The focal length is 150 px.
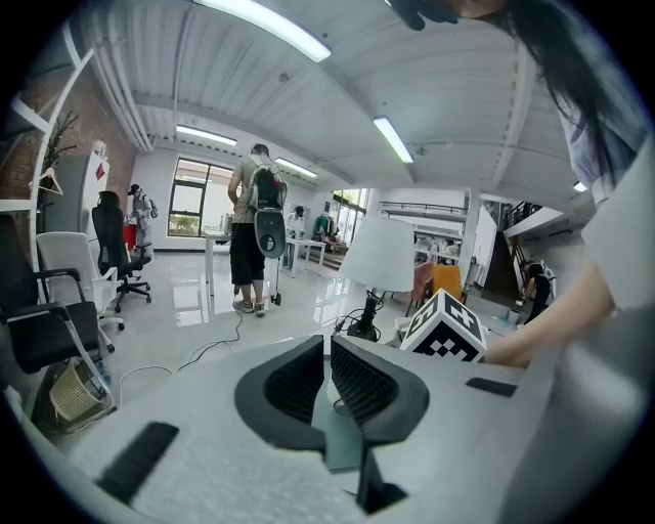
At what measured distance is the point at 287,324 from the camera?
150.6cm

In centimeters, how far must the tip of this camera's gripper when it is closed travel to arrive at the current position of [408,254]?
33.4

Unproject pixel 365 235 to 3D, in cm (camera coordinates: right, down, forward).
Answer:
(9.6, -6.0, 37.2)

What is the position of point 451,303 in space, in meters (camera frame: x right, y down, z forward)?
(0.135, 0.047, 0.137)

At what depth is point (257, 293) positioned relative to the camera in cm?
157.9

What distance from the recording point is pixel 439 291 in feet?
0.525

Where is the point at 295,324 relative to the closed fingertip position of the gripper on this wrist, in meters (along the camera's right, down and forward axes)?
(-0.342, 0.632, 1.428)

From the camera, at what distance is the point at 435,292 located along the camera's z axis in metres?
1.559

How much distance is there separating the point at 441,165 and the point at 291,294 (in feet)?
12.877

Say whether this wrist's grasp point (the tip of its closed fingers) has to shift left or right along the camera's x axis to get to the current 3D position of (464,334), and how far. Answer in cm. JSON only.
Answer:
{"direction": "right", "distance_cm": 11.2}

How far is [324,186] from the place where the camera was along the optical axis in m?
4.881

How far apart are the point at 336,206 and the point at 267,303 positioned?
4.053 metres

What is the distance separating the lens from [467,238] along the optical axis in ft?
8.536

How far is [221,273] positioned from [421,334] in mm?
3062

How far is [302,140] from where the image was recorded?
2.786 meters

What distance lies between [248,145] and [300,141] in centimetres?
143.5

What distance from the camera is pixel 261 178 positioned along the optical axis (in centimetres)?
118.4

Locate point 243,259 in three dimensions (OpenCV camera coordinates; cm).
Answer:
(-81.0, -0.6, 138.3)

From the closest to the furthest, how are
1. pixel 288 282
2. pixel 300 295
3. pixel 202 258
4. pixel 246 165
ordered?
pixel 246 165
pixel 300 295
pixel 288 282
pixel 202 258

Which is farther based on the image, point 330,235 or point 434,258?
point 330,235

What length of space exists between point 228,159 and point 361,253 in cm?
508.0

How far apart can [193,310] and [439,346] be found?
1977 mm

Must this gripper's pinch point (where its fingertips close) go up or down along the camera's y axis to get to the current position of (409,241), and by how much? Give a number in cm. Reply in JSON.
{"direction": "up", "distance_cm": 10.3}

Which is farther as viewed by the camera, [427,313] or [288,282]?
[288,282]

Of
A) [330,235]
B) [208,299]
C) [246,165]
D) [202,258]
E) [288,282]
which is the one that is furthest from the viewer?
[330,235]

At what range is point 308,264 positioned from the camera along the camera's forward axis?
4115 mm

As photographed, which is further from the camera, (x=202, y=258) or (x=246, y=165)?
(x=202, y=258)
